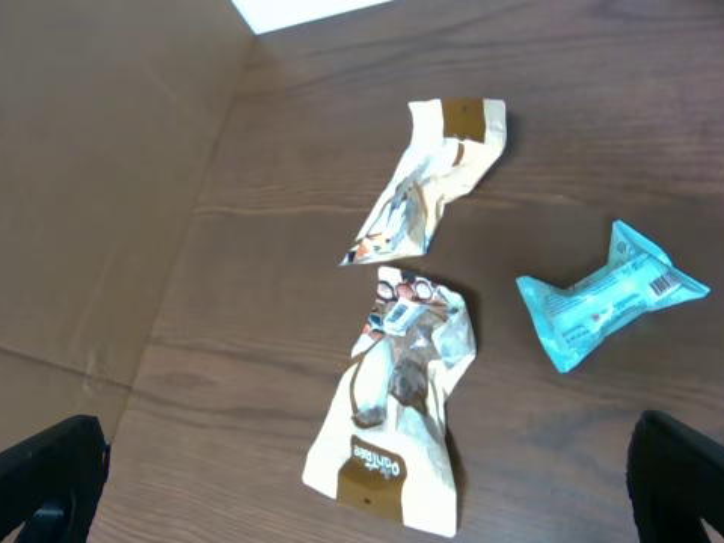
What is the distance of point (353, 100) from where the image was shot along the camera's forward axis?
0.657 m

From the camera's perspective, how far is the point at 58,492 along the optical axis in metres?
0.081

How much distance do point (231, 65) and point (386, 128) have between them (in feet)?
1.061

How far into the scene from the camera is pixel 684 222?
0.430m

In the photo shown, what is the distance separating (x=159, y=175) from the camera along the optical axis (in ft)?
2.107

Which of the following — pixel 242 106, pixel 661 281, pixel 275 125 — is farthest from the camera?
pixel 242 106

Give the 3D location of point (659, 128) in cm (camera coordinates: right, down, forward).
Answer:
(27.9, -13.4, 47.2)

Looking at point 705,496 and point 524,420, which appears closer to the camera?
point 705,496

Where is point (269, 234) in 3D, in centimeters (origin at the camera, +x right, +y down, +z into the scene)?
(-11.9, -4.7, 62.1)

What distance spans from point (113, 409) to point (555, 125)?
0.607 m

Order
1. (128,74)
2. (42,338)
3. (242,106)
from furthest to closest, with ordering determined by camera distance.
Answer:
(242,106), (128,74), (42,338)

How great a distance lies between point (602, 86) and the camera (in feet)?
1.689

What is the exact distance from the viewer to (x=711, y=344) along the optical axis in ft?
1.272

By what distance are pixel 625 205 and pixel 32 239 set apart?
1.937 feet

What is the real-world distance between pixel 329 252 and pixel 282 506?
272mm

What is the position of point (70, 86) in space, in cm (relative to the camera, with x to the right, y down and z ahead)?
(-33.0, -20.9, 53.2)

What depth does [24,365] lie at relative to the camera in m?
0.494

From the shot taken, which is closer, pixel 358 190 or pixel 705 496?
pixel 705 496

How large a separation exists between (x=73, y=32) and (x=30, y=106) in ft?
0.350

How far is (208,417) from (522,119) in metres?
0.478

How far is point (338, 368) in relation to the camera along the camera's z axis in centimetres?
50.6

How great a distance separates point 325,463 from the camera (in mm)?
456
